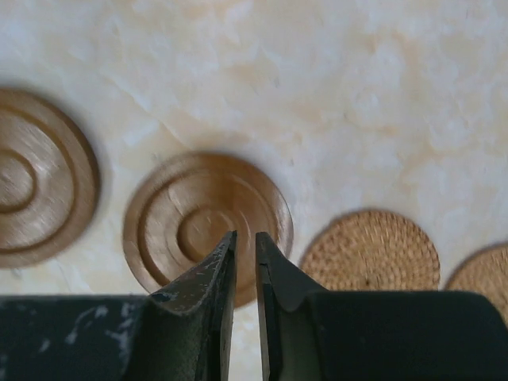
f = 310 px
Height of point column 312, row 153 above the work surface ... 0.0 centimeters
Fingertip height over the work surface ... 6.0 centimeters
